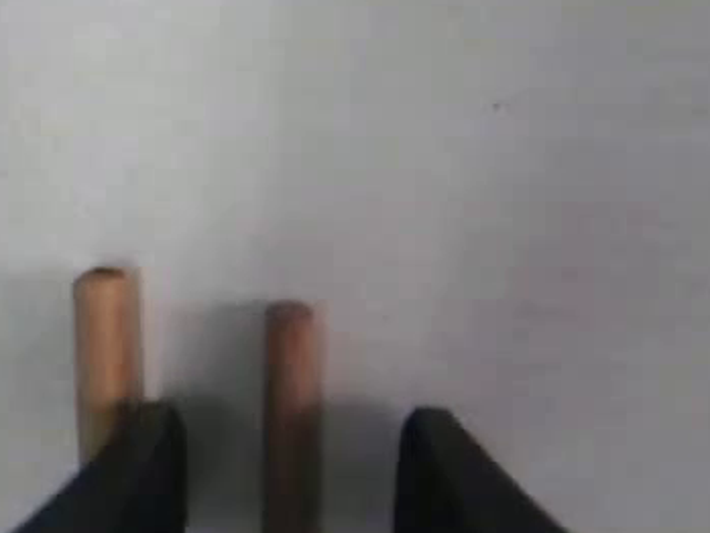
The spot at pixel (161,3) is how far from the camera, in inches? 4.5 inches
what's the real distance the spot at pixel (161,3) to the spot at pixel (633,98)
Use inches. 2.2 inches
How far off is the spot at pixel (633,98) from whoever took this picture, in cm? 11.6 centimeters
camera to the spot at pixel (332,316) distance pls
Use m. 0.122 meters
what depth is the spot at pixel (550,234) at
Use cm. 11.9 centimeters
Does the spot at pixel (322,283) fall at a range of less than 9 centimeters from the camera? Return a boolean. false
